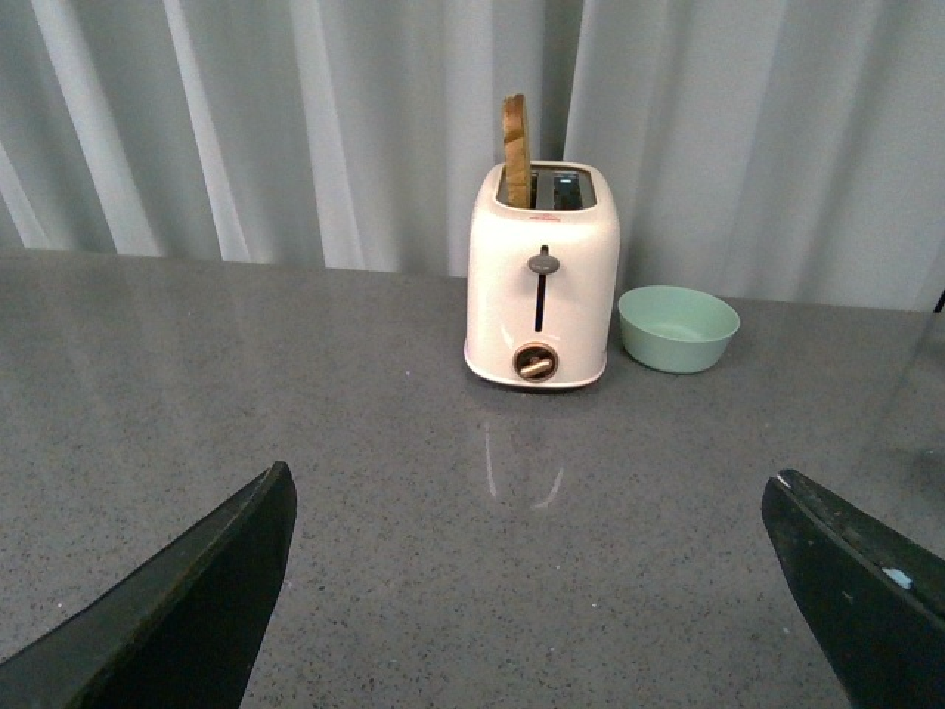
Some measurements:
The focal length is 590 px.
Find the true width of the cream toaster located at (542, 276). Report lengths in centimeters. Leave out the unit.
12.3
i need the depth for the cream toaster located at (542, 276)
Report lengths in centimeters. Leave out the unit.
46.9
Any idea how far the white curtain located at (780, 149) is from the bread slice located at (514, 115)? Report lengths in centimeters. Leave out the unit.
34.2
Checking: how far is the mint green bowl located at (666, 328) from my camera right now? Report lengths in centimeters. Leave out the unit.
65.6
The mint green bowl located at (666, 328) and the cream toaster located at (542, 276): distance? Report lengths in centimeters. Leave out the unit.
24.8
